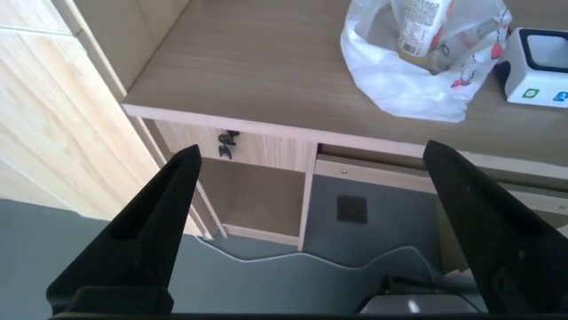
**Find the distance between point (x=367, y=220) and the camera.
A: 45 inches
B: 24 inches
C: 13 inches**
A

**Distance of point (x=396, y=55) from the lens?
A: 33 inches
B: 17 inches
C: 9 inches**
B

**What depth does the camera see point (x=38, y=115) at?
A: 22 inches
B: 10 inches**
A

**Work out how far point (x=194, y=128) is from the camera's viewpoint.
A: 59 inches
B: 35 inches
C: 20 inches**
C

